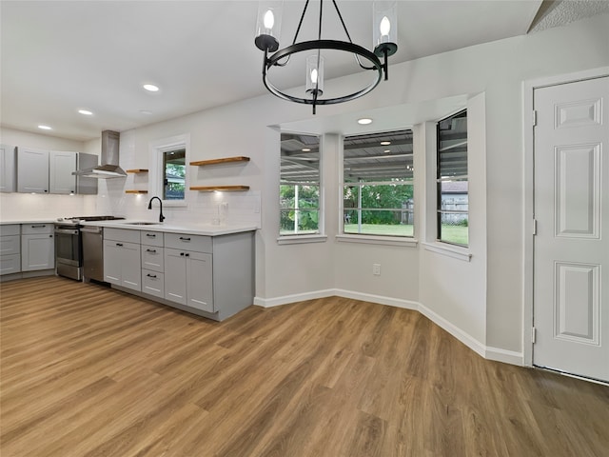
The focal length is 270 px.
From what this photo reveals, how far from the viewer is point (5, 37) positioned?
2.18 meters

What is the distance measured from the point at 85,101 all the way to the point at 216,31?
2532 mm

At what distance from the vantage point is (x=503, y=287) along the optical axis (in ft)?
6.86

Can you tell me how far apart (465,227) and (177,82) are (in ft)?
11.0

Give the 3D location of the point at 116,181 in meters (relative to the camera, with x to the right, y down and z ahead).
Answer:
(-3.43, -0.86, 4.85)

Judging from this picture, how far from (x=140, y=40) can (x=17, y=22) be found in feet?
2.73

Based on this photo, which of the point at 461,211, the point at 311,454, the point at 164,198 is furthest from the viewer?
the point at 164,198

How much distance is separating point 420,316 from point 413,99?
2.21m

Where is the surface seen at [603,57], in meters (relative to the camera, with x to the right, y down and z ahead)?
(2.02, -1.15, 1.79)

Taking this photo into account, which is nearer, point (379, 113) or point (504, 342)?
point (504, 342)

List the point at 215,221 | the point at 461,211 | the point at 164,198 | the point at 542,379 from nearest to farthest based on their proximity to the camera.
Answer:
the point at 542,379 < the point at 461,211 < the point at 215,221 < the point at 164,198

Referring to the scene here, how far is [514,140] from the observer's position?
2.03m

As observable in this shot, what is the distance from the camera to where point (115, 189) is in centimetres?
485

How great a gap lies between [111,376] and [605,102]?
3.84 meters

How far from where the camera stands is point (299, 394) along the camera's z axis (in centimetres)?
169

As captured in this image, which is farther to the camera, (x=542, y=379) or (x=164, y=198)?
(x=164, y=198)

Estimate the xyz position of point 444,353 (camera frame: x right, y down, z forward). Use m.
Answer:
(1.15, 1.03, 2.19)

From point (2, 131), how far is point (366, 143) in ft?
19.6

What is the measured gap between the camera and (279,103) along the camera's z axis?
120 inches

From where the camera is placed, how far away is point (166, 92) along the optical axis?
124 inches

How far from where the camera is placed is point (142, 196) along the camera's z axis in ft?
14.6

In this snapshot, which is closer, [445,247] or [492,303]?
[492,303]

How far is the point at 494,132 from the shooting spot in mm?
2092
